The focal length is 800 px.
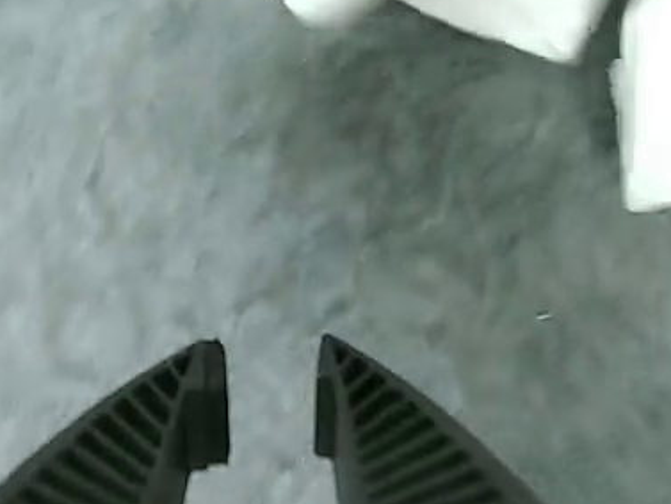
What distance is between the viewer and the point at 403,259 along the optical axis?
224mm

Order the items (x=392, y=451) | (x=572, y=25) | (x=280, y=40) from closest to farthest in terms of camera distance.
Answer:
(x=392, y=451) → (x=572, y=25) → (x=280, y=40)

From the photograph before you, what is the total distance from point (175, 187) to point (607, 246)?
12.0 cm

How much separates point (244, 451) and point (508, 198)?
101mm

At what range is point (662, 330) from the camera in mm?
217

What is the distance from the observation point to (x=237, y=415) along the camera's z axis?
0.745 ft

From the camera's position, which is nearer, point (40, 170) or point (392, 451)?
point (392, 451)

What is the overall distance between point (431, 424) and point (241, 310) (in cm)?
12.5

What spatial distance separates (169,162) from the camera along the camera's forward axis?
0.757 ft

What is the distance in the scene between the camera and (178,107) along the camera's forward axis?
0.23m

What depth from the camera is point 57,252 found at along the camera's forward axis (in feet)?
0.77

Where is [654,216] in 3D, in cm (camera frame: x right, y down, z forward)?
(8.3, -0.9, 21.8)

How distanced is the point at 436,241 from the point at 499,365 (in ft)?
0.12

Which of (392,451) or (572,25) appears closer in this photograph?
(392,451)

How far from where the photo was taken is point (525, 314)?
0.22 m

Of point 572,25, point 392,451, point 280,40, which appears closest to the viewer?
point 392,451

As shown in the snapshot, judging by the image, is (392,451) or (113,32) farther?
(113,32)

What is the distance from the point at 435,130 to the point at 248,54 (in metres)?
0.06

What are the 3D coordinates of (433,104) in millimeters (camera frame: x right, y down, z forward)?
(27, -41, 224)

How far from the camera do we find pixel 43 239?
0.768ft

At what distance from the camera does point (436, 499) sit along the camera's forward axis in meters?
0.10

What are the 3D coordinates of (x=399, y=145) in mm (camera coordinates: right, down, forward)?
(18, -30, 225)

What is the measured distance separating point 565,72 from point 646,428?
0.10 m
